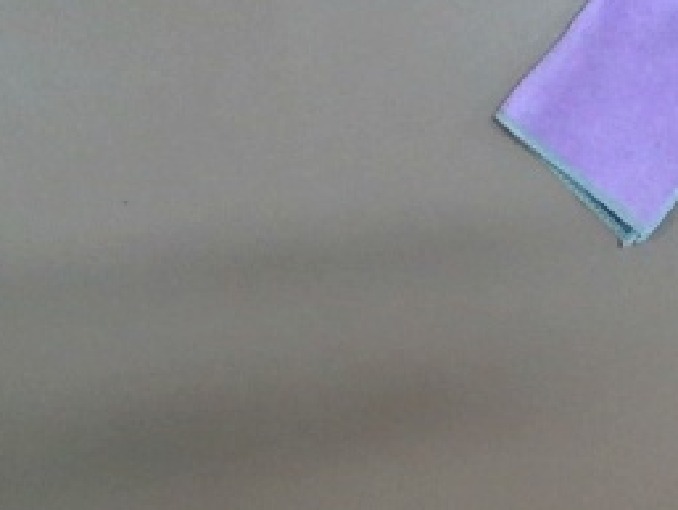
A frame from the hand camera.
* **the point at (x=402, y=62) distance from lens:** 60.8 cm
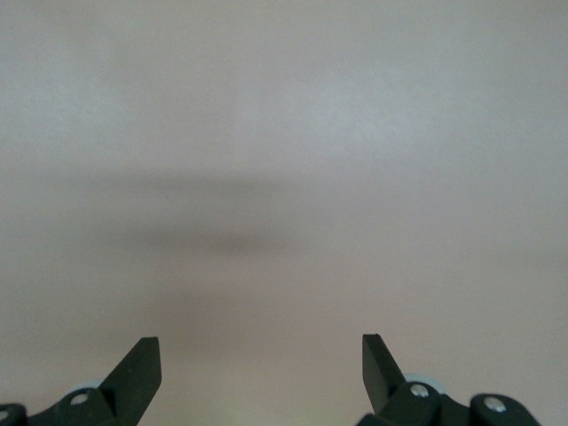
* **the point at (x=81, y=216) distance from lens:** 58.4 cm
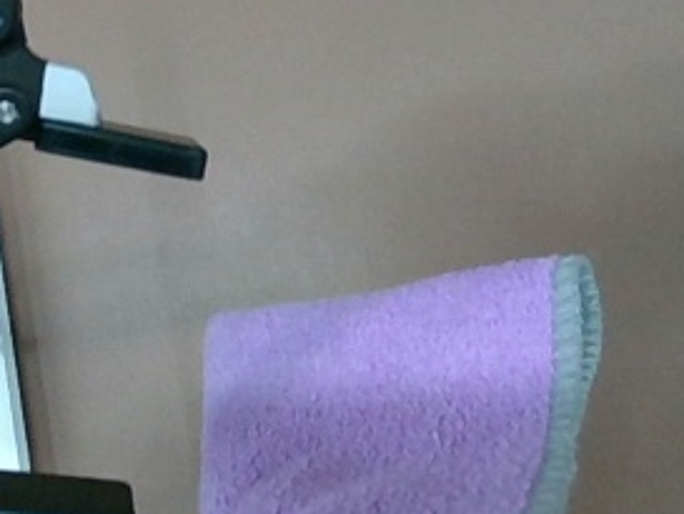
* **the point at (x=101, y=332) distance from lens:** 55.4 cm
